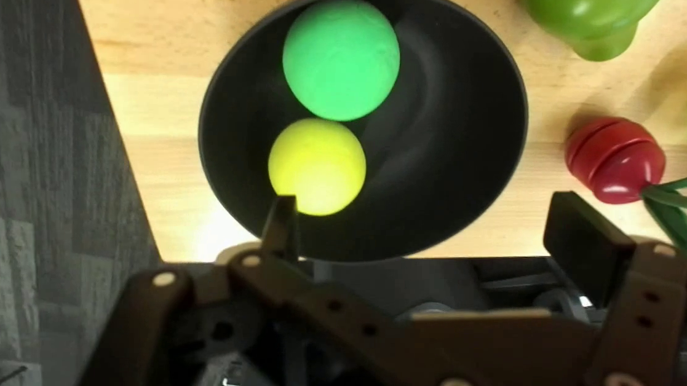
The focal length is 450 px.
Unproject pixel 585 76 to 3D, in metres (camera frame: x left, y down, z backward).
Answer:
(-0.152, -0.073, -0.279)

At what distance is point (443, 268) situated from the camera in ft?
4.480

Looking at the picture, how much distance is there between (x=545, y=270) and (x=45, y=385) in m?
2.192

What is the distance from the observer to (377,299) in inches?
53.20

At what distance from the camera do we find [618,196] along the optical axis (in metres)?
0.281

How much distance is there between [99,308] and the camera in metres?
1.738

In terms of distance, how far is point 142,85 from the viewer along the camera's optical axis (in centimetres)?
27.3

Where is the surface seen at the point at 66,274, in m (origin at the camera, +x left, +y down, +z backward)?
(0.969, 0.287, -1.613)

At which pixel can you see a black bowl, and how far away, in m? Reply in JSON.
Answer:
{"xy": [454, 134], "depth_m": 0.276}

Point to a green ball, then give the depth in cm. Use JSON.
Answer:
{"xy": [342, 58], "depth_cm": 20.3}

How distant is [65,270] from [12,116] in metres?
0.612

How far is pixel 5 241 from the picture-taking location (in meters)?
1.508

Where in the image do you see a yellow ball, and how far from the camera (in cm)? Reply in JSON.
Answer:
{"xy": [317, 162], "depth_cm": 24.3}

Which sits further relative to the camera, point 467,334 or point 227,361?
point 227,361

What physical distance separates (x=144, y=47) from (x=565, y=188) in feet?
0.991

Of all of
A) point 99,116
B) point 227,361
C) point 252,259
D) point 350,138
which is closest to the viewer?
point 252,259

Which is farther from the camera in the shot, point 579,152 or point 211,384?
point 211,384

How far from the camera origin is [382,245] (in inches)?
11.48

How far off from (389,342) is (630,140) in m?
0.260

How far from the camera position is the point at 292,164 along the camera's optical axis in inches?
9.60
